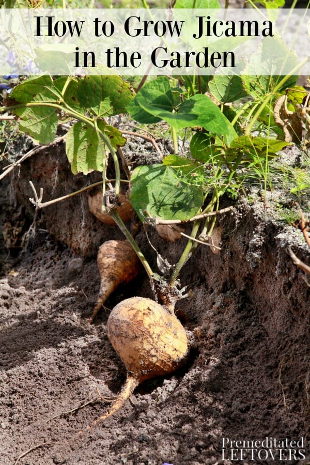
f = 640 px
Estimate the green stem at (132, 243)'s real width, not how big it looks in the image. -> It measures about 0.3 in.
I want to know how far the small jicama tuber at (144, 343) is from the camera. -> 34.3 in or so.
longest dimension the large green leaf at (196, 115) -> It's 4.8 in long.
gripper aperture needed for the small jicama tuber at (144, 343)? -> 4.4 in wide.
Is the large green leaf at (196, 115) or the green stem at (132, 243) the nearer one? -> The large green leaf, I think.
How long does the small jicama tuber at (144, 343) measure from end to end? -> I'd put the small jicama tuber at (144, 343) at 6.9 in.
Length of the straight line joining the large green leaf at (196, 115) and the green stem at (132, 243)? -> Just about 9.3 in.
Compute the depth of the dried stem at (55, 201) in camera coordinates. -> 39.6 in or so.
